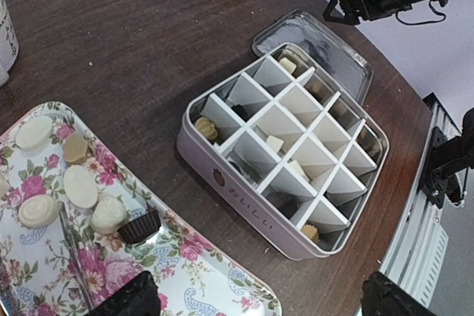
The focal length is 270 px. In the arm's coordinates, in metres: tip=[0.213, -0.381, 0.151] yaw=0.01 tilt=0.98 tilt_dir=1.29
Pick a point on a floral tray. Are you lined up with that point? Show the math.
Floral tray: at (58, 273)
Where the gripper would land if lowered vertically: (198, 284)
Error right in the picture: about -0.119 m
Error up in the picture: about -0.011 m (measured in the arm's xy plane; from this camera angle, the point appears above the landing spot)
Picture right, in the arm's axes = (cos(yaw), sin(yaw)) = (cos(0.01), sin(0.01)) = (1.000, 0.010)
Picture up, in the arm's axes = (-sin(yaw), cos(yaw)) = (-0.010, 1.000)
Move = error right * picture right + error up * picture up = -0.119 * (1.000, 0.010) + (-0.011) * (-0.010, 1.000) = (-0.119, -0.012) m
Target = tip + move = (0.213, -0.381) + (-0.119, -0.012) = (0.094, -0.393) m
Length of the move = sqrt((-0.119)^2 + (-0.012)^2) = 0.120 m
Lined up (within 0.02 m)? 0.120 >= 0.02, so no
